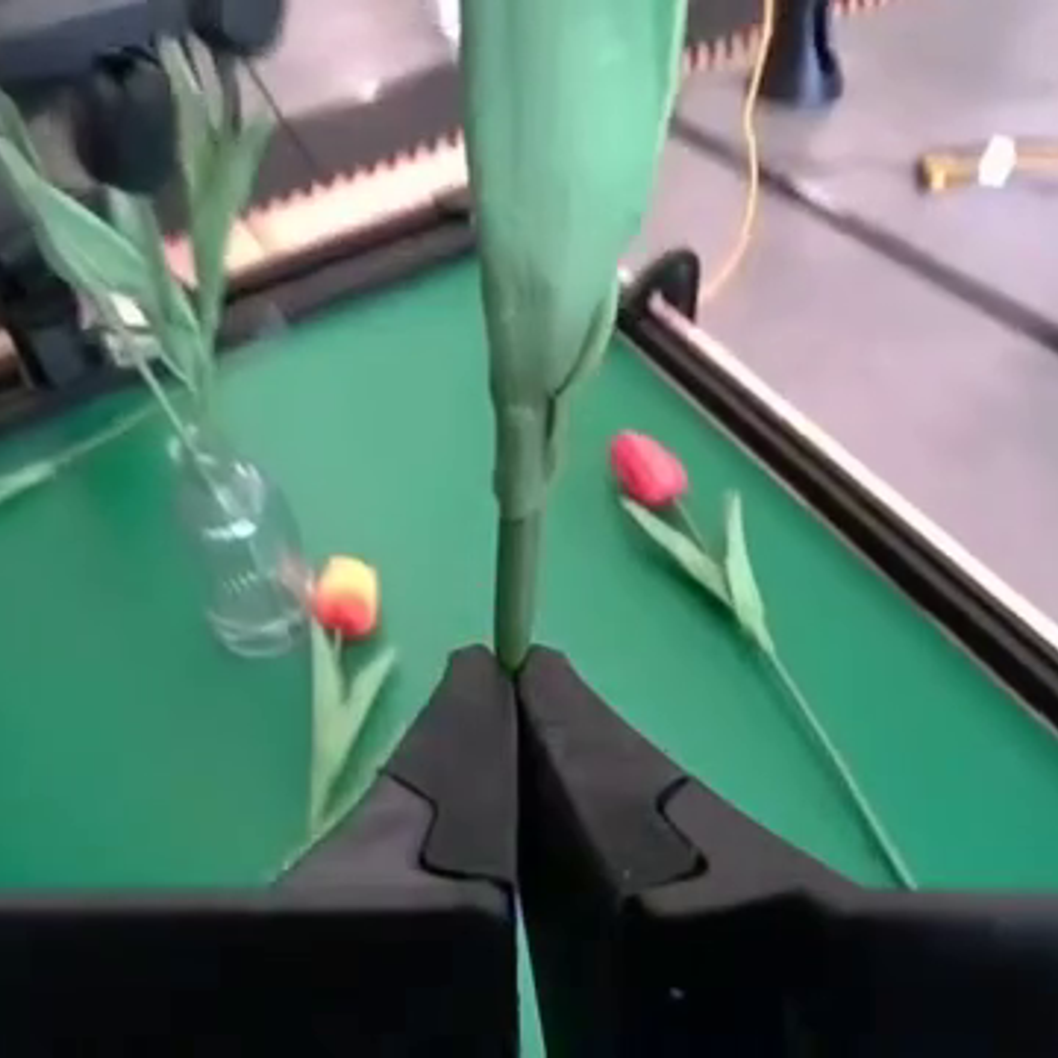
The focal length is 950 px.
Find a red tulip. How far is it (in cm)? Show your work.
Pixel: (650, 471)
Edges: (614, 440), (675, 500)
Apparent span = √((675 - 614)² + (500 - 440)²) = 86 px
Actual span ≈ 5.1 cm
Distance = focal length · actual span / apparent span = 950 · 5.1 / 86 = 56.3 cm
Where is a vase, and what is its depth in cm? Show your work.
Pixel: (233, 504)
Edges: (197, 552), (294, 527)
Apparent span = √((294 - 197)² + (552 - 527)²) = 100 px
Actual span ≈ 5.0 cm
Distance = focal length · actual span / apparent span = 950 · 5.0 / 100 = 47.5 cm
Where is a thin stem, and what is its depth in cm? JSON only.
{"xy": [821, 736], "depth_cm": 45.1}
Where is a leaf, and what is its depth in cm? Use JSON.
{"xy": [695, 562], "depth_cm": 52.0}
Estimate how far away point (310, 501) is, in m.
0.602
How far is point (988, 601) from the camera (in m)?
0.479
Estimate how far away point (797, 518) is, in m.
0.547
